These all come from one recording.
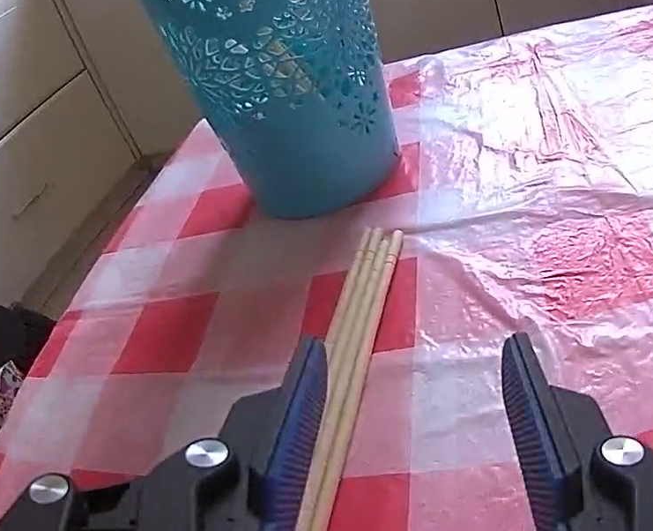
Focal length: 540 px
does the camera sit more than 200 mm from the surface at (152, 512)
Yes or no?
No.
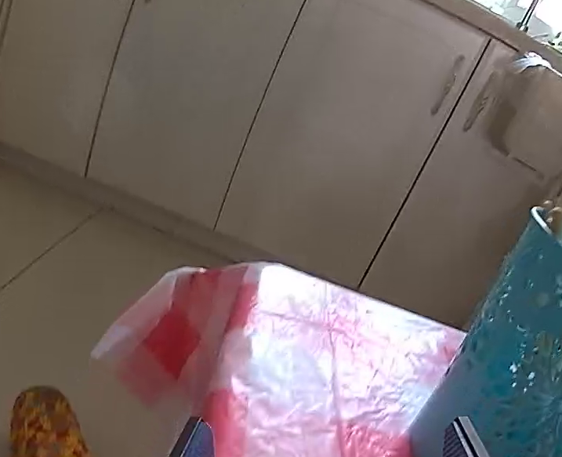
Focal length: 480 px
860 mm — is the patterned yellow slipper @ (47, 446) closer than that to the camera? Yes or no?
Yes.
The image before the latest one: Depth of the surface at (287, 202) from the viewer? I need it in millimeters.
About 320 mm.
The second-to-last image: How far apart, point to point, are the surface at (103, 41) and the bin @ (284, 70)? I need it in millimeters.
approx 1360 mm
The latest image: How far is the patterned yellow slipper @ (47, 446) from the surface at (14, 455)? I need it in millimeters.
Just about 60 mm.
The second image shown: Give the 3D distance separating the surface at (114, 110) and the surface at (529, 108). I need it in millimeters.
roughly 910 mm
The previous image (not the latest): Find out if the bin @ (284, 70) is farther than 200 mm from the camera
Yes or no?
Yes.
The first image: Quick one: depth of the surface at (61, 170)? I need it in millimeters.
I'd estimate 1355 mm.
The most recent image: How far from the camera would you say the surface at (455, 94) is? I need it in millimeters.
938 mm.
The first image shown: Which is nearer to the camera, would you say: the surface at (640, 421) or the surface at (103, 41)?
The surface at (640, 421) is the nearer one.
